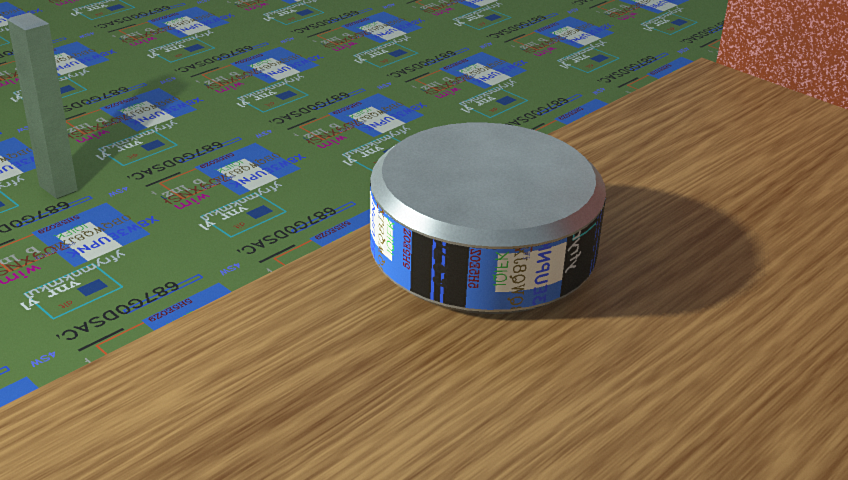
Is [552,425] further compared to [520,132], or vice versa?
[520,132]

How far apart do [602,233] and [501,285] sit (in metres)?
0.07

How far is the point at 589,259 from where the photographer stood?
38.1 cm

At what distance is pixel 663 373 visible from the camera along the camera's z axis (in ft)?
1.15

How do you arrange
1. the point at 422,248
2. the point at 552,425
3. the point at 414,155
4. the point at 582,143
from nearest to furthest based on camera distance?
the point at 552,425 → the point at 422,248 → the point at 414,155 → the point at 582,143

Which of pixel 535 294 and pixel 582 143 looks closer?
pixel 535 294

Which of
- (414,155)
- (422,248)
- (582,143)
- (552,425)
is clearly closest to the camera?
(552,425)

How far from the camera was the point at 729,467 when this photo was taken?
0.32 m

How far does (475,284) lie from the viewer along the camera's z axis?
1.190ft

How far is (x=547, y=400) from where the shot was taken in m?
0.34

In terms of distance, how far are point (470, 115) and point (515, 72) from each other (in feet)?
0.75

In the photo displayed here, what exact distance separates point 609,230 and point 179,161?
1.56 m

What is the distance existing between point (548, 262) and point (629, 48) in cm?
210.1

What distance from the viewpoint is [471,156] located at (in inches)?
15.59

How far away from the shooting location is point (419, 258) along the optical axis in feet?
1.20

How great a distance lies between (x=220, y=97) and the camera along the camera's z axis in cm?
211.3

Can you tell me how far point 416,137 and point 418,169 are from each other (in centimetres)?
2.4

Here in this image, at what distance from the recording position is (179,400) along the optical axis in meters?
0.33

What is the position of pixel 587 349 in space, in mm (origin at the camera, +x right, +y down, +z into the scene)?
(55, 37, 360)

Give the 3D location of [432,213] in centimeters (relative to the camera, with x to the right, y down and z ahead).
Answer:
(0.3, -0.9, 36.2)

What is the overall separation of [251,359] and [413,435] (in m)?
0.06

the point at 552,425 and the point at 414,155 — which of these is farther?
the point at 414,155

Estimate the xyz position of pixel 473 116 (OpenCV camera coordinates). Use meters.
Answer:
(0.096, -0.239, 2.078)
